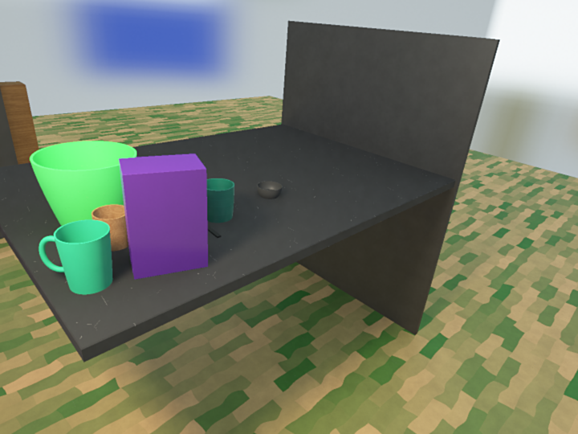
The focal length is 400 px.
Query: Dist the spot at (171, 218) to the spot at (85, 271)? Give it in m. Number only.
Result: 0.174
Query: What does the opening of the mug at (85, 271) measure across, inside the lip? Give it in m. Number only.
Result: 0.086
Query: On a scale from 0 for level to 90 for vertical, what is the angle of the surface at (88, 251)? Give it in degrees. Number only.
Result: 87
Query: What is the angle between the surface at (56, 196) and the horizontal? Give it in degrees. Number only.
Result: 79
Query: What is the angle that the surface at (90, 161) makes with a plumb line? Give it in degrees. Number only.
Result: 10
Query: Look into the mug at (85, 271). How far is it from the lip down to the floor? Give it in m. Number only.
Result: 0.106
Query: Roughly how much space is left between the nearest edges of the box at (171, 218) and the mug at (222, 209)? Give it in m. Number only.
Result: 0.114
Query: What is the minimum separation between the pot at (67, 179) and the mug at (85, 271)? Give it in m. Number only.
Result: 0.138
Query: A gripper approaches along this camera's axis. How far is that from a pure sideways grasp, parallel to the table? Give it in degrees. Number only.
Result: 26
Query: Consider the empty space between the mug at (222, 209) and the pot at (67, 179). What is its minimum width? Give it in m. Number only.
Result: 0.157
